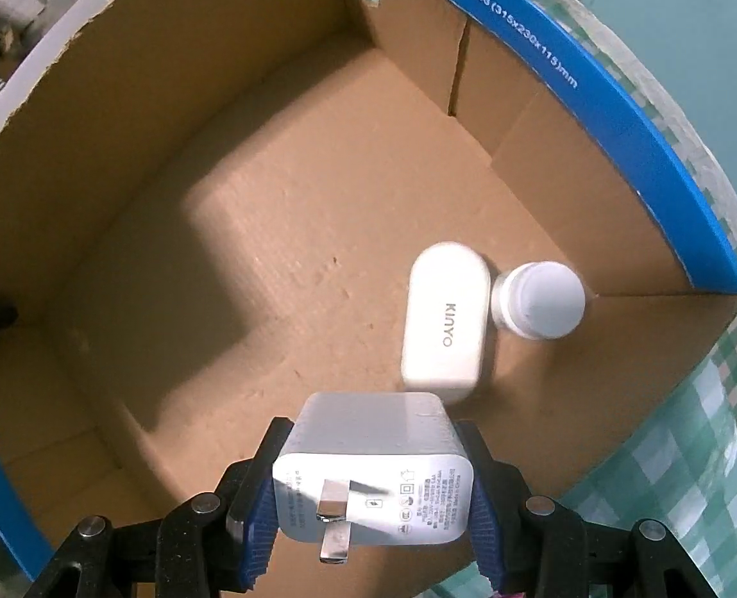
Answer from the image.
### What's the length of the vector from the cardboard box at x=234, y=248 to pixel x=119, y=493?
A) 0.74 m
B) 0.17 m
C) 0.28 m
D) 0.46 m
B) 0.17 m

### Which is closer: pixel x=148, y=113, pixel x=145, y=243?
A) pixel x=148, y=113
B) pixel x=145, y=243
A) pixel x=148, y=113

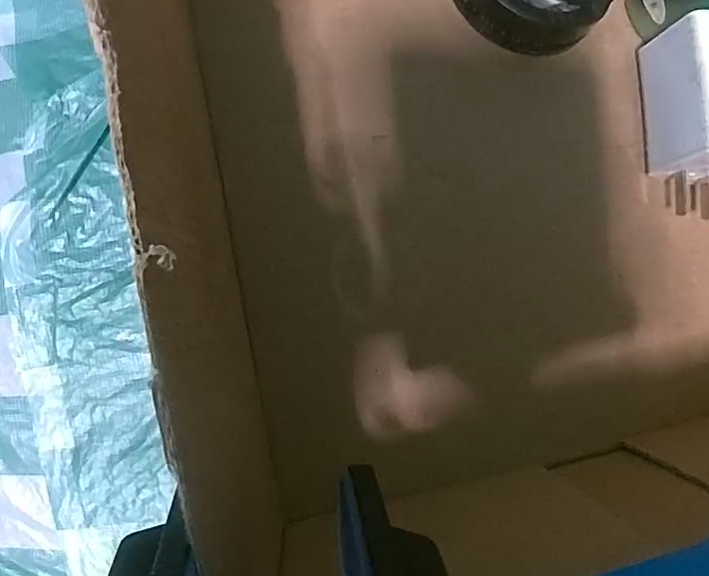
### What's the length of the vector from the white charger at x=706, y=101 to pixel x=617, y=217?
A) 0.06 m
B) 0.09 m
A) 0.06 m

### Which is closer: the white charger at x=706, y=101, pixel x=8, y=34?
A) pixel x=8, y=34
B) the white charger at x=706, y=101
B) the white charger at x=706, y=101

